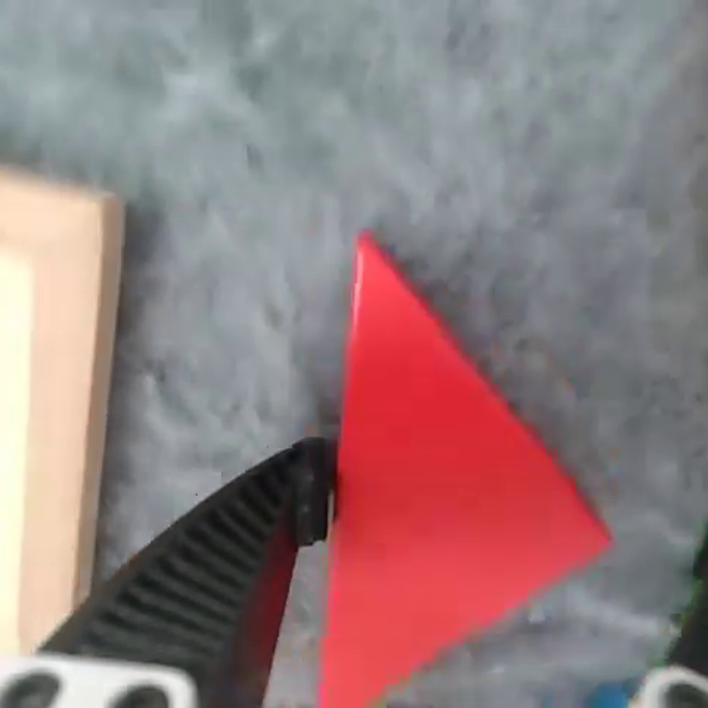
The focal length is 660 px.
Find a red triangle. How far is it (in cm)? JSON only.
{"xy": [459, 516], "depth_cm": 12.0}
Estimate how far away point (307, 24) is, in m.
0.103
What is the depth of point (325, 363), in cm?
12.0
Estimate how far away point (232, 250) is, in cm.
11.4
